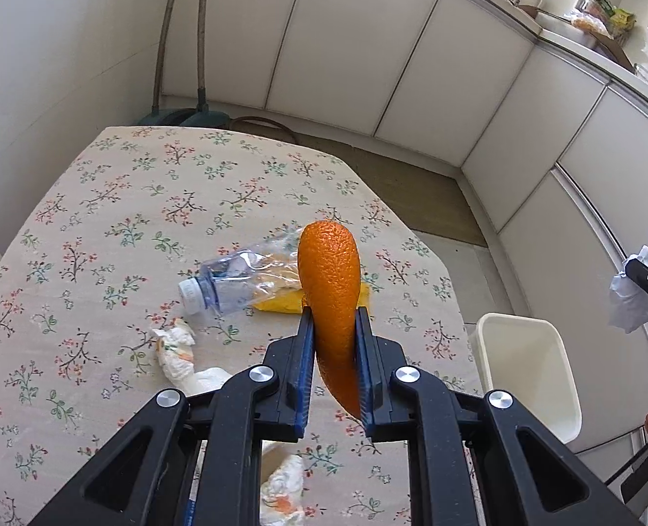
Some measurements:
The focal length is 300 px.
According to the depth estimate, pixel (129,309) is 25.5 centimeters from the camera.
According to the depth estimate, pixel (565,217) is 61.0 centimeters from the camera.
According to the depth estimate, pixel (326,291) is 10.5 centimeters from the camera.
